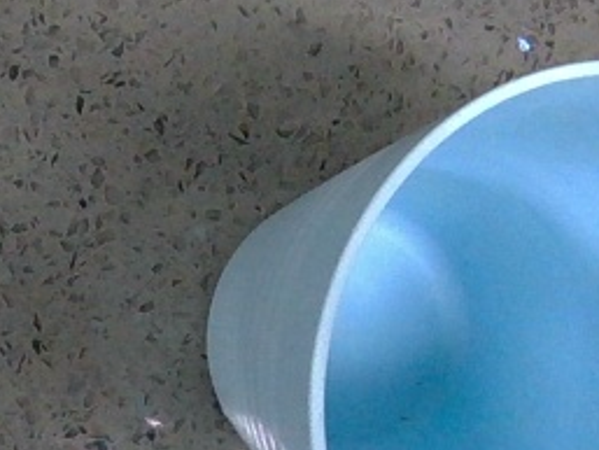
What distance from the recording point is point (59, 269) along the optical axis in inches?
6.58

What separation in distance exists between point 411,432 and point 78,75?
0.095 meters

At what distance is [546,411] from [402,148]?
0.080 meters

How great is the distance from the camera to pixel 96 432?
16.8 centimetres

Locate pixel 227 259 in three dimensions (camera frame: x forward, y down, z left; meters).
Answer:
(0.180, 0.007, 0.014)

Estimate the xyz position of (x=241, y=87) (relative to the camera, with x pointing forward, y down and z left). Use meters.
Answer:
(0.183, -0.026, 0.012)

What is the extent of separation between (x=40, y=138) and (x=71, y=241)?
0.76 inches

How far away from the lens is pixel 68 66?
0.559ft

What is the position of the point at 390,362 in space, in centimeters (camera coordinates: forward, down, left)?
(19.0, 2.8, -1.8)

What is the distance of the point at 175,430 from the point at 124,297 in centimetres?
2.7

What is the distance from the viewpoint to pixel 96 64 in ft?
0.566

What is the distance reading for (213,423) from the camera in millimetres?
176

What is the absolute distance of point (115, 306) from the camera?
0.171 m

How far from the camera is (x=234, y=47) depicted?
183mm

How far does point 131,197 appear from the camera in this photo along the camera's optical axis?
0.568 ft

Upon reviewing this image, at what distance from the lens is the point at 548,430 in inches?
6.59

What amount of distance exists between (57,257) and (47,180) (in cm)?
1.4

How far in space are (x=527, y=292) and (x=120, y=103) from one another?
82 millimetres
